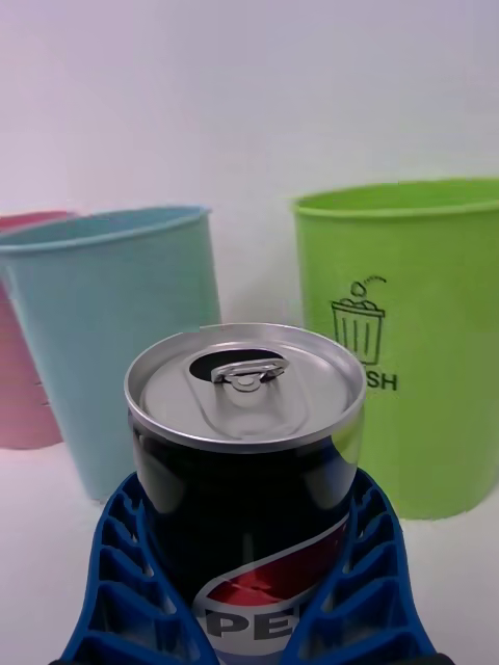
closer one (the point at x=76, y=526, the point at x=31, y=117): point at x=76, y=526
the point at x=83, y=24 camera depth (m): 0.467
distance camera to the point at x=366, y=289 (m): 0.238
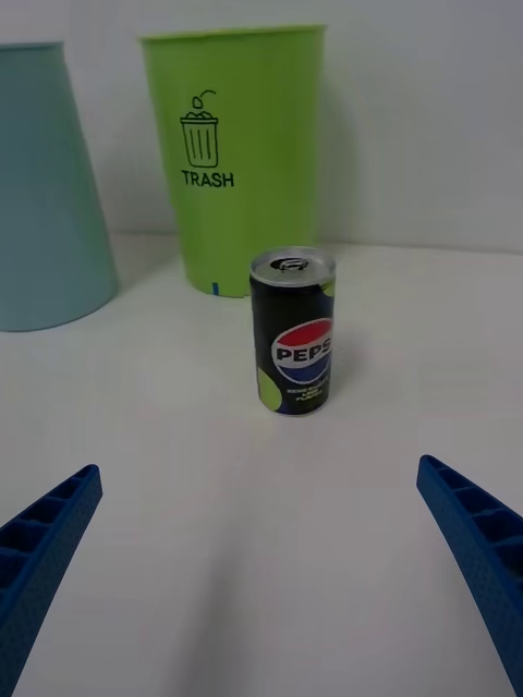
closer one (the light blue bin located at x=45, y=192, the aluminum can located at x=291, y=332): aluminum can
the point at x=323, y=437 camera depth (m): 0.280
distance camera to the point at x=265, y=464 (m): 0.265
